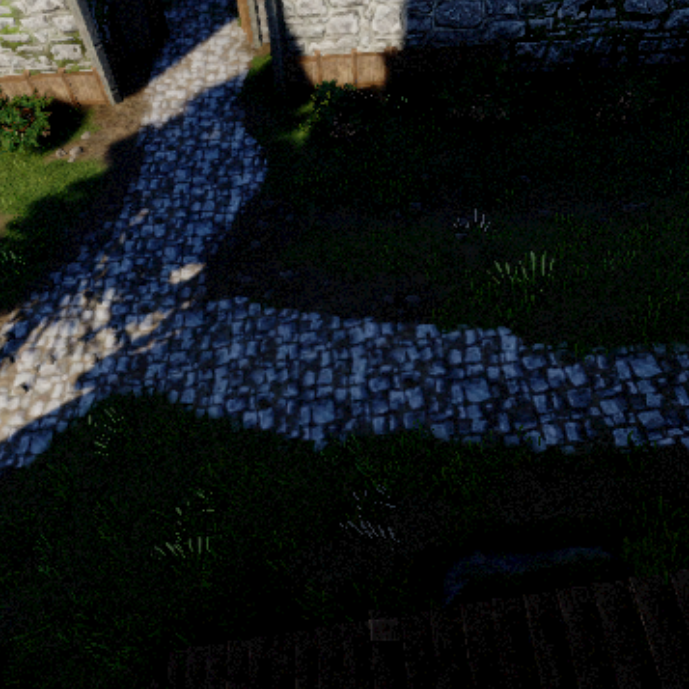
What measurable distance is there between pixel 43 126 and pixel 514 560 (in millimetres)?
15781

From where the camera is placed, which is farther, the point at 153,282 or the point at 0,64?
the point at 0,64

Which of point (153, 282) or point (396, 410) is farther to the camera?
point (153, 282)

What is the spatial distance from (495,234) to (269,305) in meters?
5.25

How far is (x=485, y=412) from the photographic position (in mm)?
10828

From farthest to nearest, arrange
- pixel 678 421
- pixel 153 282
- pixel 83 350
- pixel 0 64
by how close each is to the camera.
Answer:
pixel 0 64 > pixel 153 282 > pixel 83 350 > pixel 678 421

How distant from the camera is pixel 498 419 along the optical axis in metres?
10.7

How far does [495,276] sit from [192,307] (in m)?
6.56

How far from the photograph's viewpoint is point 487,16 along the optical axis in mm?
16696

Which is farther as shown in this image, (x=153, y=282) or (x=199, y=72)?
(x=199, y=72)

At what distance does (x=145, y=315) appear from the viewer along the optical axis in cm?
1360

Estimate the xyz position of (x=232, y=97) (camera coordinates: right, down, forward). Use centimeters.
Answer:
(-330, -723, 1795)

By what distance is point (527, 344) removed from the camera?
1144 centimetres

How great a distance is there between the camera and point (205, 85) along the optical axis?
18.3 m

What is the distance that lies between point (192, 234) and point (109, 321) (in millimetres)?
2980

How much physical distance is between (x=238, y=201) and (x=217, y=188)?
0.79 meters

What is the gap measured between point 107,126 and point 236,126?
12.3 feet

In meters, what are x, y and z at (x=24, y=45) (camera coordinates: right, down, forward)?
(-8.71, -8.12, 16.50)

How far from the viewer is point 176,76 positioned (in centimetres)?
1863

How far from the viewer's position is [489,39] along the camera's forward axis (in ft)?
56.6

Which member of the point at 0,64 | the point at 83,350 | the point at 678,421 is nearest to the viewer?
the point at 678,421

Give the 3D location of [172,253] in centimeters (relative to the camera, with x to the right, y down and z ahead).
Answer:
(-411, -217, 1460)

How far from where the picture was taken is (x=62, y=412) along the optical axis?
12.3 metres
